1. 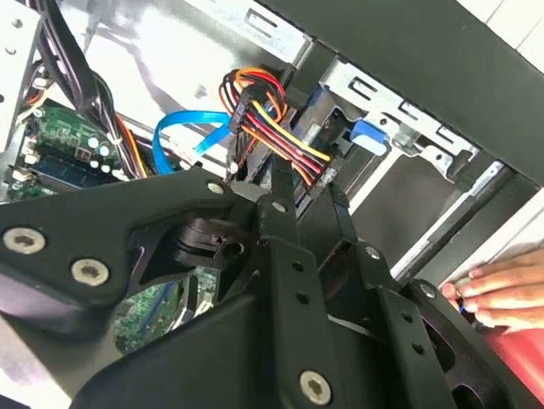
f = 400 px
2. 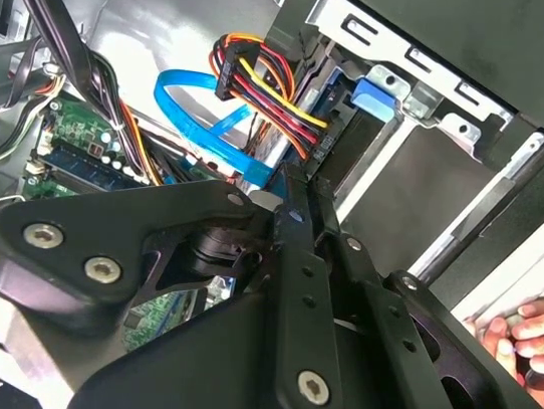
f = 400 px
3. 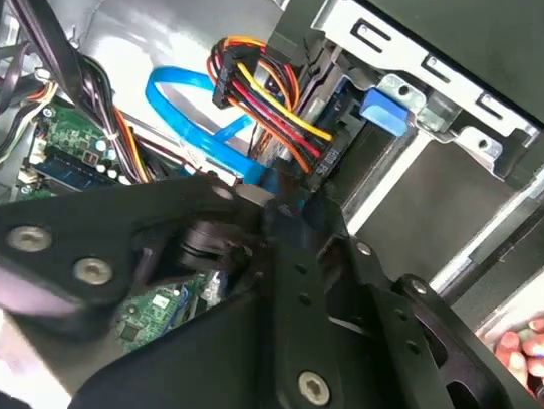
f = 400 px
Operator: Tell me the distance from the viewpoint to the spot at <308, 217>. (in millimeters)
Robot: Around 139 mm.
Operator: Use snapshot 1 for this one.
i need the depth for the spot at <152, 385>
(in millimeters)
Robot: Around 61 mm.
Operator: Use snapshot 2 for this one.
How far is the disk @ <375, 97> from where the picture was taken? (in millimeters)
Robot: Around 149 mm.
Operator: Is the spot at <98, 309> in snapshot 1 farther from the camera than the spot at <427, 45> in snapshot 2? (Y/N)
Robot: N.
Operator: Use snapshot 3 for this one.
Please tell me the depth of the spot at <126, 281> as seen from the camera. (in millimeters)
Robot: Around 72 mm.
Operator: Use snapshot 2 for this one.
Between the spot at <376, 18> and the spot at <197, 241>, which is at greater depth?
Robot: The spot at <376, 18>.
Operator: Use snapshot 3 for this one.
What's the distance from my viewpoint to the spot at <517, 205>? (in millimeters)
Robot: Around 144 mm.
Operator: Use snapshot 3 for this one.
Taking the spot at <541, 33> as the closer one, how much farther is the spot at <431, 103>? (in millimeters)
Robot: Around 28 mm.
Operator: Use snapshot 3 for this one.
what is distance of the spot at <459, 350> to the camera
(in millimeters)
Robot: Around 101 mm.
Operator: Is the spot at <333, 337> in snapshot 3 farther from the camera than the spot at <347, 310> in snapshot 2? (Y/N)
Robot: N.
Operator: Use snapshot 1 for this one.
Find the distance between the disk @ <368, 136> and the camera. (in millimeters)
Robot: Around 177 mm.
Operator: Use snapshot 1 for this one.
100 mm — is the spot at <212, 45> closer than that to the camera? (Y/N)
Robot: N.
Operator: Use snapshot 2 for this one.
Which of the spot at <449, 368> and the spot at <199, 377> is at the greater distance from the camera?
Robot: The spot at <449, 368>.
